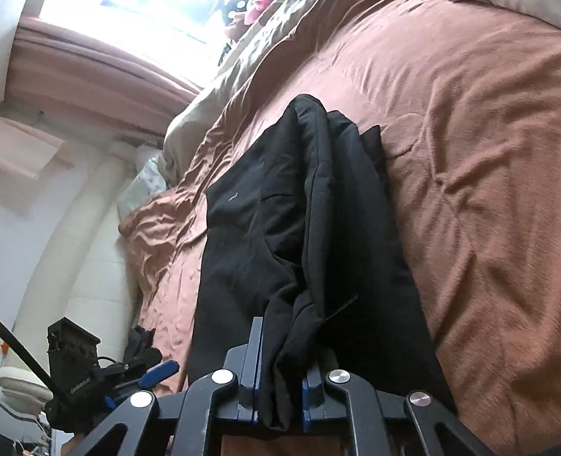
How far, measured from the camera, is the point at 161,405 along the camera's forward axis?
0.211 ft

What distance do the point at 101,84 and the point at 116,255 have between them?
1.191m

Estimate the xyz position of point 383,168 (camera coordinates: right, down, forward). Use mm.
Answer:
(85, -51, 210)

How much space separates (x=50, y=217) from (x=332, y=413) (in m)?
1.916

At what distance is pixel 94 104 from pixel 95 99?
0.140 feet

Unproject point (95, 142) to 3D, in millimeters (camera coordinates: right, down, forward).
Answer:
(-1424, -701, 1679)

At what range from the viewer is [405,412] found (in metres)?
0.060

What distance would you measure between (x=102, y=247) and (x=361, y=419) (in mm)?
1744

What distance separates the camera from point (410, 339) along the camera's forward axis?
0.387ft

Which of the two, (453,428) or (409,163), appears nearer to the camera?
(453,428)

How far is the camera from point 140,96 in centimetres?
148.7

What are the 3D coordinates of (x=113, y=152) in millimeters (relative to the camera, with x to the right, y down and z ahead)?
(-1277, -613, 1763)

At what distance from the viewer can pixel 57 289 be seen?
3.648 feet

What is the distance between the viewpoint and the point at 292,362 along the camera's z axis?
0.289 ft

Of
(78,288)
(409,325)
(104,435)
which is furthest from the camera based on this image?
(78,288)

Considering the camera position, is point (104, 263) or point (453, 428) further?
point (104, 263)

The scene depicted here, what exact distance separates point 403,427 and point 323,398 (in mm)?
27

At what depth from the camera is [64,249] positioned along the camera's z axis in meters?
1.261

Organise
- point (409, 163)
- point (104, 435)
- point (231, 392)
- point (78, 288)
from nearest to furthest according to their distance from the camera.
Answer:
point (104, 435), point (231, 392), point (409, 163), point (78, 288)

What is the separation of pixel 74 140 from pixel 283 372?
2291 mm

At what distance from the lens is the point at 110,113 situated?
1.528 meters

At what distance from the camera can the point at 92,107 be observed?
4.833ft

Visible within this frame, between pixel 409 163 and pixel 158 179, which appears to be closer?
pixel 409 163
